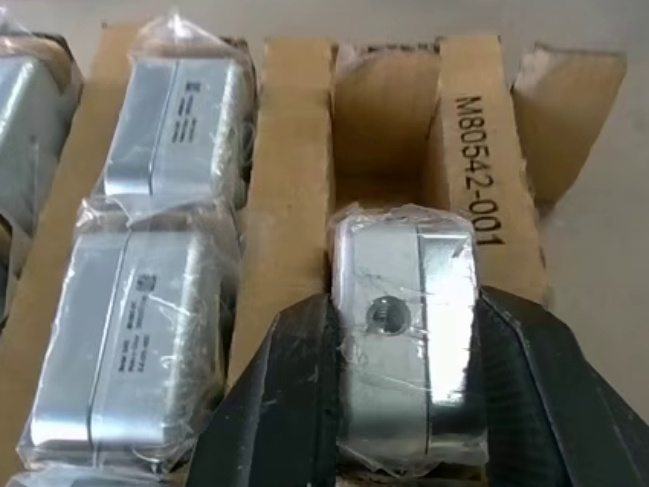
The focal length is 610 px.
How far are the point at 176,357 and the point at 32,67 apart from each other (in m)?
0.083

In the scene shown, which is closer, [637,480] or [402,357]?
[637,480]

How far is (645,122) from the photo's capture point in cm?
18.4

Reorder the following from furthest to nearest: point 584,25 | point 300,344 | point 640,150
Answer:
point 584,25, point 640,150, point 300,344

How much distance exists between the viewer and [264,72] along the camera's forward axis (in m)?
0.147

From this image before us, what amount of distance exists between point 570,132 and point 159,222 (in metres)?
0.102

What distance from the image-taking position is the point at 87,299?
10.3cm

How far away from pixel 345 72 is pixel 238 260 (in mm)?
56

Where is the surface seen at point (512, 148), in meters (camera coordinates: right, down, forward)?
(0.042, -0.021, 0.134)

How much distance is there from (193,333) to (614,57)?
11.2 centimetres

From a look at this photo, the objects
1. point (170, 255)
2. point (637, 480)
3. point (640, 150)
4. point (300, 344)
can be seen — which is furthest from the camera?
point (640, 150)

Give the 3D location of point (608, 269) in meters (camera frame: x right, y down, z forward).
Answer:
(0.074, 0.007, 0.154)

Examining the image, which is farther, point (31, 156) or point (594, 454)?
point (31, 156)

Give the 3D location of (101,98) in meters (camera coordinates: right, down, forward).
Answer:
(-0.054, -0.035, 0.147)

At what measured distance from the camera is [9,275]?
0.120 m

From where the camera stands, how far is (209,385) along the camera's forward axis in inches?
3.93

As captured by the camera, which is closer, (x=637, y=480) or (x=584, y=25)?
(x=637, y=480)

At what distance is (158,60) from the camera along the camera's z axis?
13.4 cm

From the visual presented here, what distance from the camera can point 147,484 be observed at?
0.285 feet

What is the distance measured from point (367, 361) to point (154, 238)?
46 mm

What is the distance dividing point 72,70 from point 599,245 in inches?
5.53

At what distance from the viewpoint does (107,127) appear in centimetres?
14.1

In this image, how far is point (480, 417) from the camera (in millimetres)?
87
